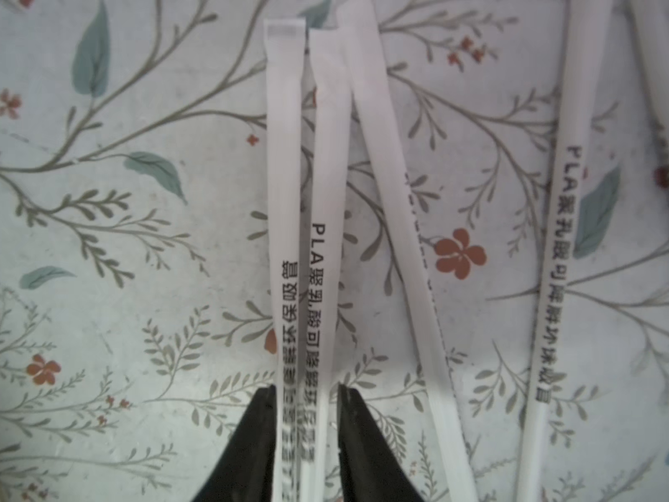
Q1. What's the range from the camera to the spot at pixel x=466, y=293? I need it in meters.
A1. 0.12 meters

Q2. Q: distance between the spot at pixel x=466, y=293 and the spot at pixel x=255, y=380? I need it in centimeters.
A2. 9 centimeters

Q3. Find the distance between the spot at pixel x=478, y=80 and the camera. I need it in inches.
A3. 4 inches

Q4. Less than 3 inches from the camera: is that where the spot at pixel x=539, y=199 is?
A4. No

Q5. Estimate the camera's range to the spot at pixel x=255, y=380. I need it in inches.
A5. 5 inches

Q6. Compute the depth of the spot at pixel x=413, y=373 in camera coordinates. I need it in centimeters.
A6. 12 centimeters

